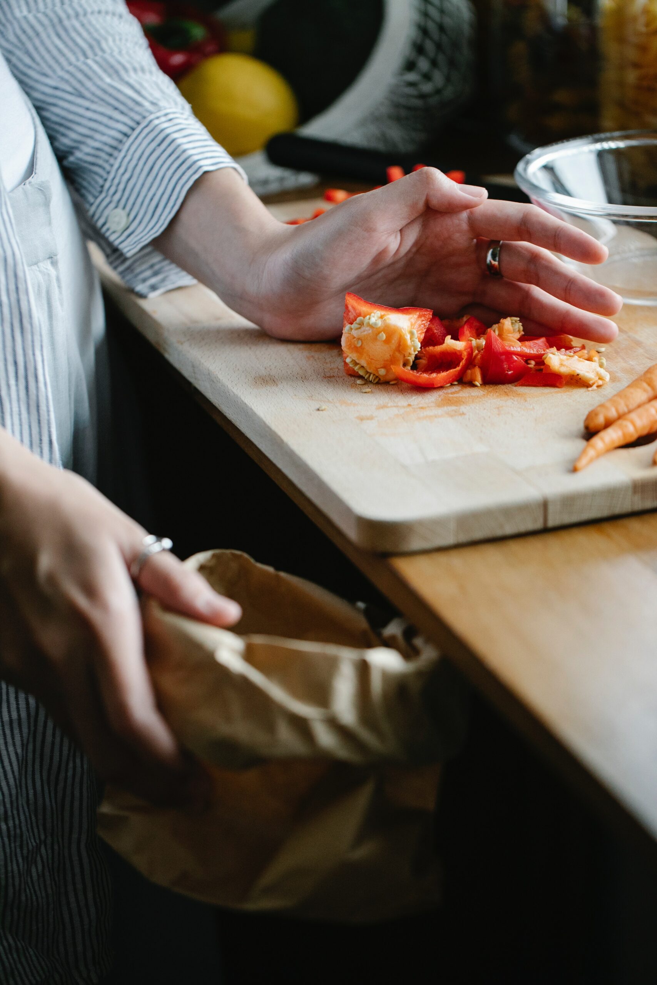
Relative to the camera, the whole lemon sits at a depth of 78.3 cm.
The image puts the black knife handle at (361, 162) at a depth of 66.1 cm.
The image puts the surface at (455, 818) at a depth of 42.4 cm.
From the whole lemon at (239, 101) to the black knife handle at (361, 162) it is 15.7 cm.
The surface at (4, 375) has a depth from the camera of 44.8 cm.
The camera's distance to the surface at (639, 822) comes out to 31.7 cm.
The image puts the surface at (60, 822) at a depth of 46.7 cm.
